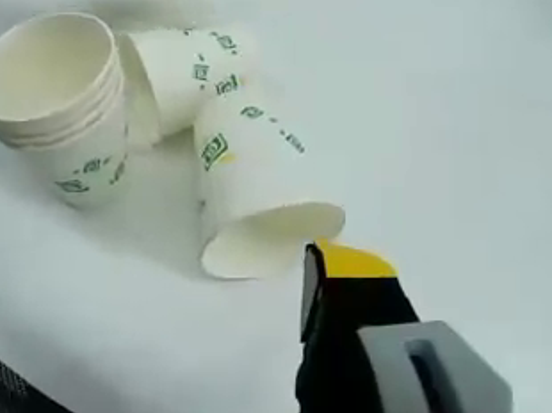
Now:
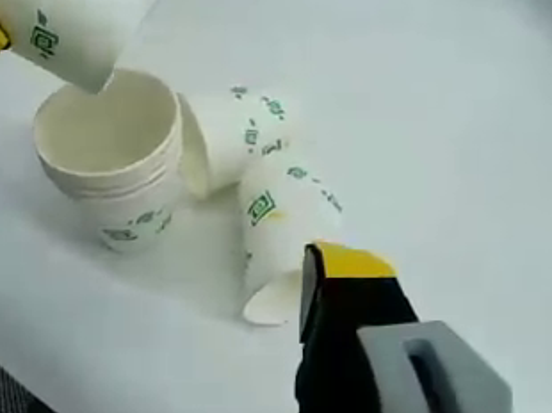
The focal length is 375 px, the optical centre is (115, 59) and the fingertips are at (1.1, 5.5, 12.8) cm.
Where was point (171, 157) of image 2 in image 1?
[108, 97]
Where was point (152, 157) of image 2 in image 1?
[83, 96]
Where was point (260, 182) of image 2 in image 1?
[213, 124]
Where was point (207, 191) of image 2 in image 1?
[159, 136]
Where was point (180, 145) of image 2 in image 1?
[121, 84]
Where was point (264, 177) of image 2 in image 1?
[217, 118]
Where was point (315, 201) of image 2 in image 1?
[273, 141]
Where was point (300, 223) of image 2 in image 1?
[255, 166]
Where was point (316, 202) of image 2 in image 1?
[273, 142]
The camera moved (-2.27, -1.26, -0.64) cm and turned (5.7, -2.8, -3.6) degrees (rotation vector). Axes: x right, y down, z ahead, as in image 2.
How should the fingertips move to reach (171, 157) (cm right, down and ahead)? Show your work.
In image 1: (108, 97)
Lens distortion: small
Corrected for the turn = (108, 97) rotated by (-5.7, 2.8, 3.6) degrees = (123, 135)
Disparity in x = 123 - 171 = -48 px
Pixels from centre = 123 - 115 = 8 px
Depth = (focal length * move right - pixels from centre * move ahead) / disparity = (375 * (-2.27) - 8 * (-0.64)) / (-48) = (-851.25 - (-5.12)) / (-48) = -846.13 / (-48) = 17.6 cm
Right of the camera = (x - centre x) * depth / focal length = (171 - 115) * 17.6 / 375 = 2.6 cm
Down from the camera = (y - centre y) * depth / focal length = (157 - 59) * 17.6 / 375 = 4.6 cm
From the fingertips = (right, down, depth) - fingertips = (2.6, 4.6, 17.6) - (1.1, 5.5, 12.8) = (1.5, -0.9, 4.8) cm
Is that point where the fingertips would close? no
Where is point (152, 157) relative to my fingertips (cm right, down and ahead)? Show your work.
In image 1: (83, 96)
Lens distortion: small
Corrected for the turn = (83, 96) rotated by (-5.7, 2.8, 3.6) degrees = (98, 132)
Disparity in x = 98 - 152 = -54 px
Pixels from centre = 98 - 115 = -17 px
Depth = (focal length * move right - pixels from centre * move ahead) / disparity = (375 * (-2.27) - (-17) * (-0.64)) / (-54) = (-851.25 - 10.88) / (-54) = -862.13 / (-54) = 16.0 cm
Right of the camera = (x - centre x) * depth / focal length = (152 - 115) * 16.0 / 375 = 1.6 cm
Down from the camera = (y - centre y) * depth / focal length = (157 - 59) * 16.0 / 375 = 4.2 cm
From the fingertips = (right, down, depth) - fingertips = (1.6, 4.2, 16.0) - (1.1, 5.5, 12.8) = (0.5, -1.3, 3.2) cm
Is that point where the fingertips would close? no
